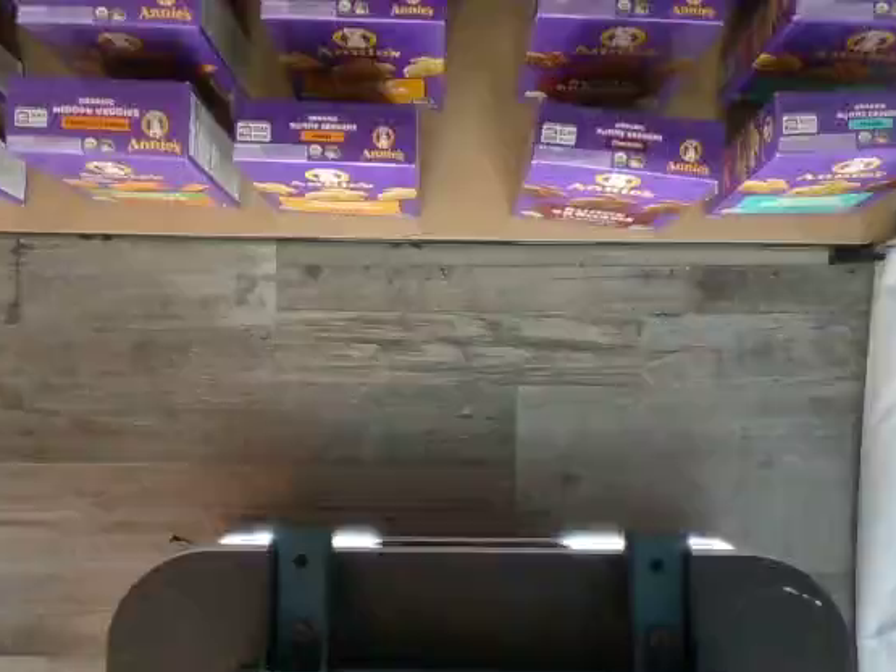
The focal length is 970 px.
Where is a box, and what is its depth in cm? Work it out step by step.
Location: (315, 157)
Endpoints: (236, 158), (417, 158)
Size in the image = 417 − 236 = 181 px
Real size ≈ 13.6 cm
Depth = focal length × real size / size in the image = 970 × 13.6 / 181 = 72.9 cm
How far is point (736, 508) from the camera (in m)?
0.985
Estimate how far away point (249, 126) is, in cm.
72.9
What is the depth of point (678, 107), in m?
0.911
